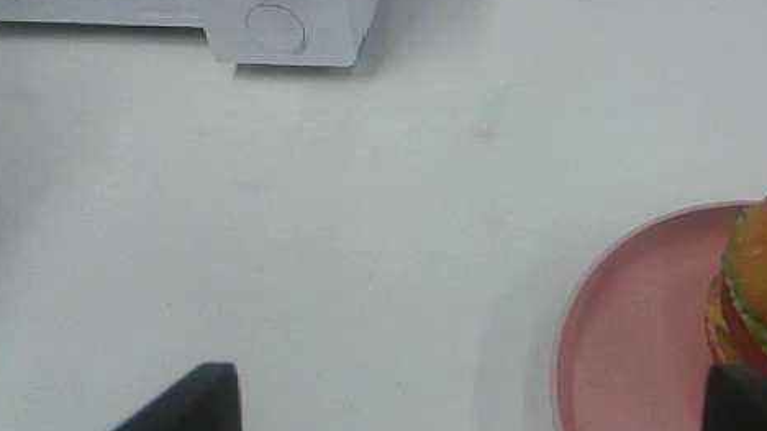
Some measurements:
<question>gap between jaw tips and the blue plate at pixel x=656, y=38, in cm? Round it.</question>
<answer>no blue plate visible</answer>
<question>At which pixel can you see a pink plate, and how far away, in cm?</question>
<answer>x=631, y=410, 38 centimetres</answer>
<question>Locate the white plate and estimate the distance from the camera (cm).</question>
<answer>not in this picture</answer>
